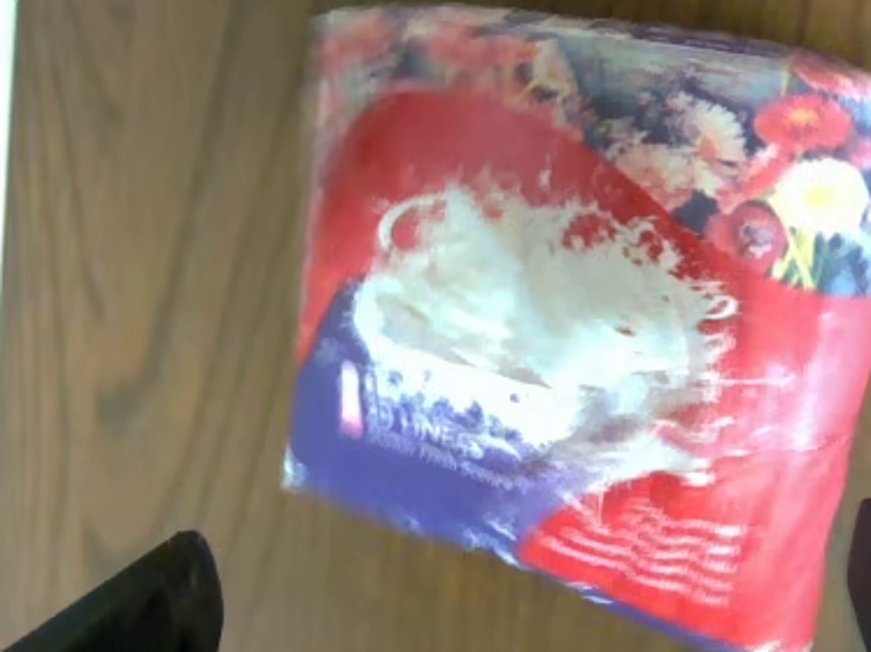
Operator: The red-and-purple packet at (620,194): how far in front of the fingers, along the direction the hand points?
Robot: Approximately 6.6 centimetres.
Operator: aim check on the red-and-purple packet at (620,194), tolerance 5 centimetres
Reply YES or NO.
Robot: YES.
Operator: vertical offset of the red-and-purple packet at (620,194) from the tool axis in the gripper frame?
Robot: Up by 3.1 centimetres.
